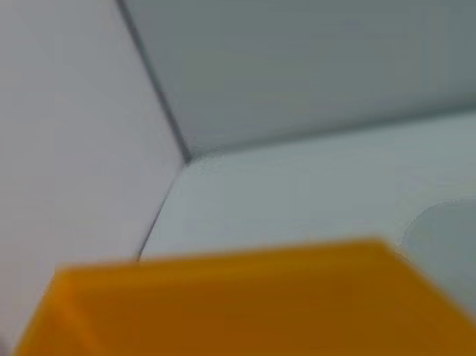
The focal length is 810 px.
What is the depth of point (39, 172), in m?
0.576
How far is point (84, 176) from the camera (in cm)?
62.0
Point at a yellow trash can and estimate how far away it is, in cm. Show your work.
Pixel: (246, 316)
Edge pixels: (35, 314), (467, 314)
Size in the image = 467 − 35 = 432 px
Real size ≈ 21.9 cm
Depth = focal length × real size ÷ size in the image = 810 × 21.9 ÷ 432 = 41.1 cm
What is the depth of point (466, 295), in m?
0.489
